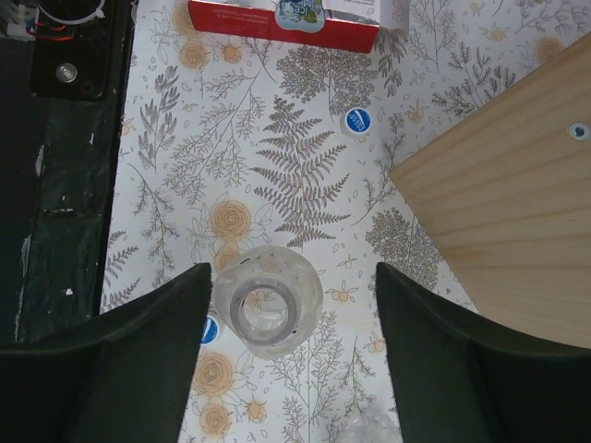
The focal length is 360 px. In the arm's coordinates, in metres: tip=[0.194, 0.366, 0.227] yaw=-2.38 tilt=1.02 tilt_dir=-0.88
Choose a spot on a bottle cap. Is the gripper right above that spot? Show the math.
Bottle cap: pixel (355, 120)
Going straight down, the gripper lands at: (271, 275)
Offset right in the image ~ 0.083 m
Offset up in the image ~ 0.155 m
Image right, in the arm's axes = (cos(yaw), sin(yaw)) = (cos(-2.38), sin(-2.38)) = (-0.724, -0.690)
Image up, in the arm's axes = (-sin(yaw), cos(yaw)) = (0.690, -0.724)
Move = offset right * image right + offset up * image up = 0.083 * (-0.724, -0.690) + 0.155 * (0.690, -0.724) = (0.047, -0.169) m
Target = tip + move = (0.194, 0.366) + (0.047, -0.169) = (0.241, 0.197) m
Distance to move = sqrt(0.047**2 + (-0.169)**2) = 0.175 m
Lined up (within 0.02 m)? 0.175 >= 0.02, so no
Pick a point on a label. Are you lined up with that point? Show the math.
Label: pixel (294, 14)
Going straight down, the gripper lands at: (271, 275)
Offset right in the image ~ 0.017 m
Offset up in the image ~ 0.249 m
Image right, in the arm's axes = (cos(yaw), sin(yaw)) = (cos(-2.38), sin(-2.38)) = (-0.724, -0.690)
Image up, in the arm's axes = (-sin(yaw), cos(yaw)) = (0.690, -0.724)
Move = offset right * image right + offset up * image up = 0.017 * (-0.724, -0.690) + 0.249 * (0.690, -0.724) = (0.160, -0.192) m
Target = tip + move = (0.194, 0.366) + (0.160, -0.192) = (0.354, 0.174) m
Distance to move = sqrt(0.160**2 + (-0.192)**2) = 0.250 m
Lined up (within 0.02 m)? 0.250 >= 0.02, so no
